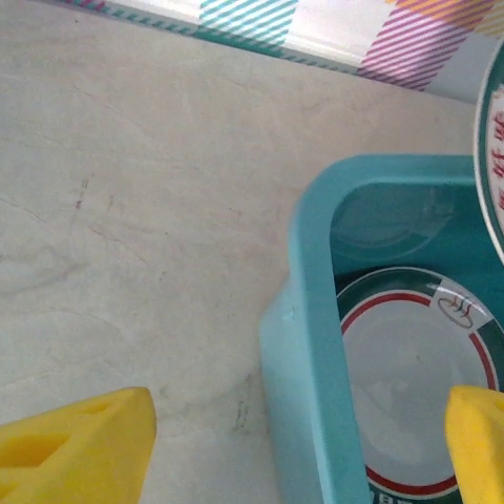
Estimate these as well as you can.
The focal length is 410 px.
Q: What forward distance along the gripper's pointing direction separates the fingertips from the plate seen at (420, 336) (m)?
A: ~0.195 meters
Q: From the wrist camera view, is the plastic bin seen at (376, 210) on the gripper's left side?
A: No
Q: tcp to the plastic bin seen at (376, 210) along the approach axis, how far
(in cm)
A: ~13.9 centimeters
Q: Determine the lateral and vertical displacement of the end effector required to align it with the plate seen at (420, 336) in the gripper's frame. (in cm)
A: Right: 9.8 centimeters, down: 12.9 centimeters
